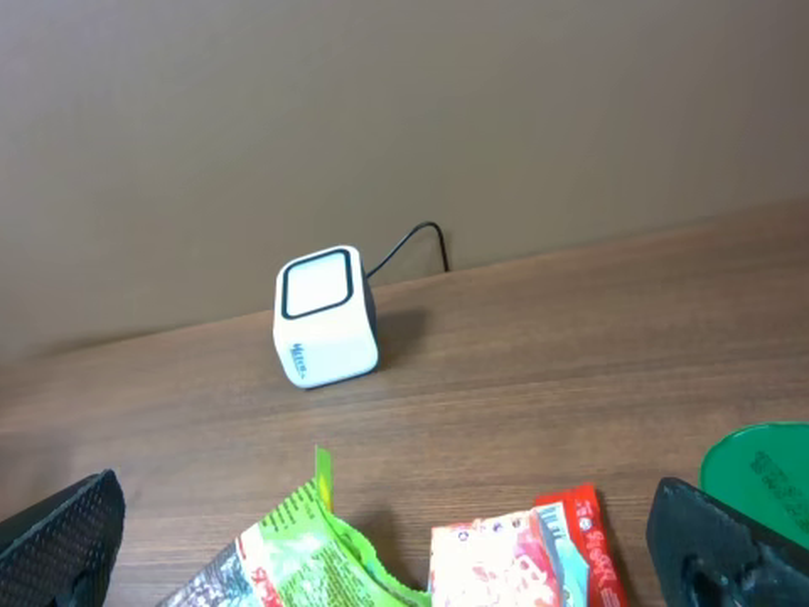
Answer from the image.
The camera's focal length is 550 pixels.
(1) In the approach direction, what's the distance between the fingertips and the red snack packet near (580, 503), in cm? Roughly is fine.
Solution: 15 centimetres from the fingertips.
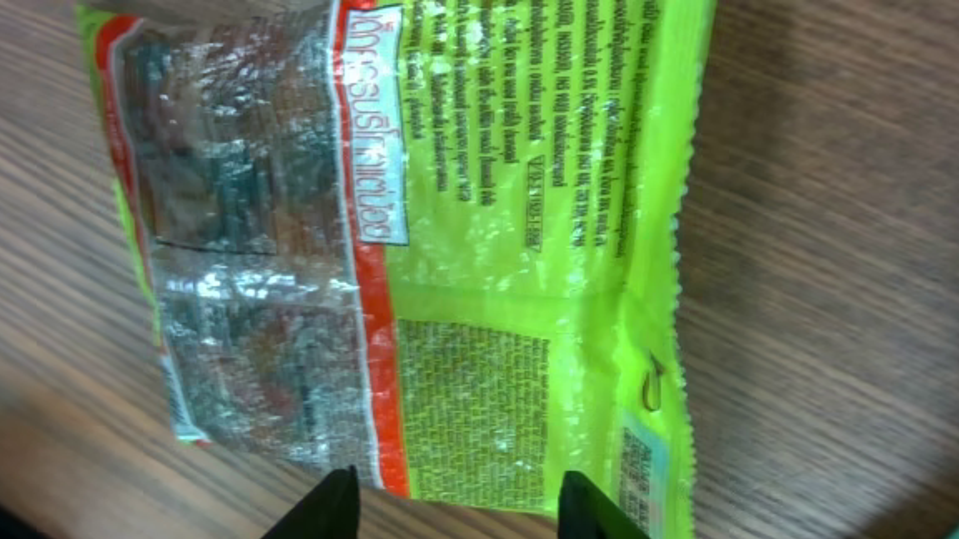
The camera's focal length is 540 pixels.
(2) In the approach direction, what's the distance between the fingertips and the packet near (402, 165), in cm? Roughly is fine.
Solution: 4 centimetres from the fingertips.
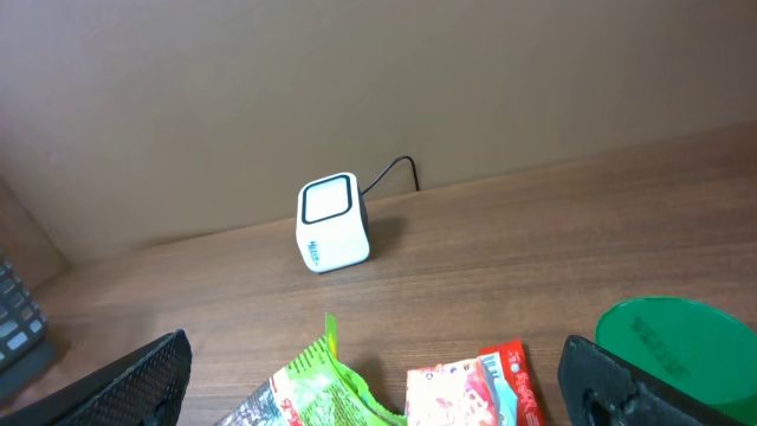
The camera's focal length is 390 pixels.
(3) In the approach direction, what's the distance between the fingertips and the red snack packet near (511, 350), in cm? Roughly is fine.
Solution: 15 centimetres from the fingertips.
